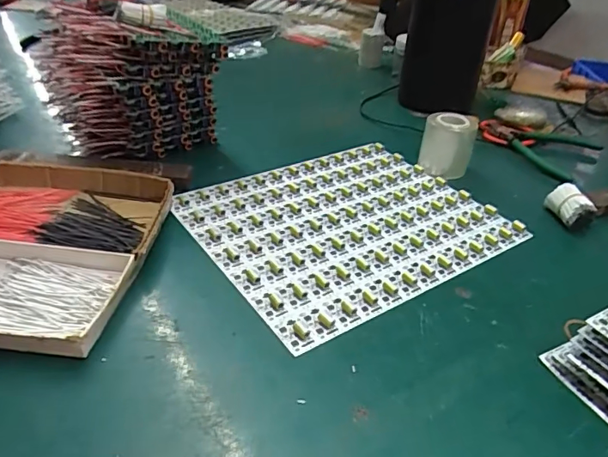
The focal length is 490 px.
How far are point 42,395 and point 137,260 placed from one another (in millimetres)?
118

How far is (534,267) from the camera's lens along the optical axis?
437mm

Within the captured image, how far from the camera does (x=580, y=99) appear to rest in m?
0.770

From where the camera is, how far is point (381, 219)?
0.479 m

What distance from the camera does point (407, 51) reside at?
2.272 feet

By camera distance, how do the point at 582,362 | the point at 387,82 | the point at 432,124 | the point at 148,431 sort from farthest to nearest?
the point at 387,82
the point at 432,124
the point at 582,362
the point at 148,431

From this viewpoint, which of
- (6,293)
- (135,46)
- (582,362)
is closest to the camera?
(582,362)

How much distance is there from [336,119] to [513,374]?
0.476 m

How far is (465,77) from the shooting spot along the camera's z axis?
70.9cm

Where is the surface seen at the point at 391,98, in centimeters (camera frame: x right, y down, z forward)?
(13.5, -20.2, 75.3)

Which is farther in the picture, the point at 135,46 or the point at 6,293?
the point at 135,46

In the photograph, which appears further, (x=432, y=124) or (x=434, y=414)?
(x=432, y=124)

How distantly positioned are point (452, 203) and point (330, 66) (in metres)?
0.524

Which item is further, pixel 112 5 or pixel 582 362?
pixel 112 5

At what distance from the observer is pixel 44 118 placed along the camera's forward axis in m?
0.603

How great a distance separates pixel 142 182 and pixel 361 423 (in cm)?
30.8

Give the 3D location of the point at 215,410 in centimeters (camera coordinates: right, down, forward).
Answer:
(-5.4, 11.2, 30.0)

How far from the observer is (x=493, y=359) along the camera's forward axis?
13.74 inches

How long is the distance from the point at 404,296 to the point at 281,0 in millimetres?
1059

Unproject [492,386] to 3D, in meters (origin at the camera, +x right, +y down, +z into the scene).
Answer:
(0.128, 0.108, 0.330)

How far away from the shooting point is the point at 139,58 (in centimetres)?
48.2

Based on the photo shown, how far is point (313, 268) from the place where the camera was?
413 mm

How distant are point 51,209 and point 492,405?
1.329 ft
